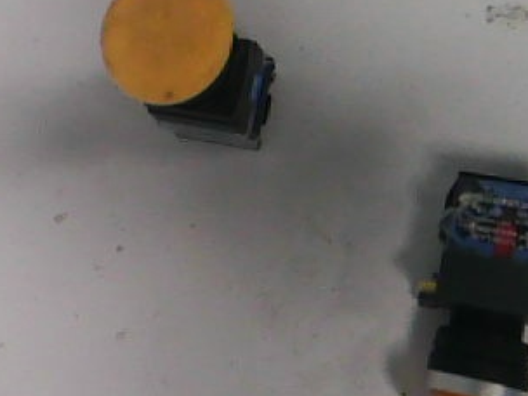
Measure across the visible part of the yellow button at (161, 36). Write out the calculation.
Real size ≈ 3.6 cm
Edges: (101, 36), (231, 36)
Size in pixels = 231 - 101 = 130 px
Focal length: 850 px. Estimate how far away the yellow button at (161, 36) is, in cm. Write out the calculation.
Depth = focal length · real size / size in pixels = 850 · 3.6 / 130 = 23.5 cm
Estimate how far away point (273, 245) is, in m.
0.291
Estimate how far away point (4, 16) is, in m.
0.322
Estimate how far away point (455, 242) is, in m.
0.250
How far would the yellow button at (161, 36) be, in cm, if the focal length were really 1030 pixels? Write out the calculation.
Depth = focal length · real size / size in pixels = 1030 · 3.6 / 130 = 28.5 cm
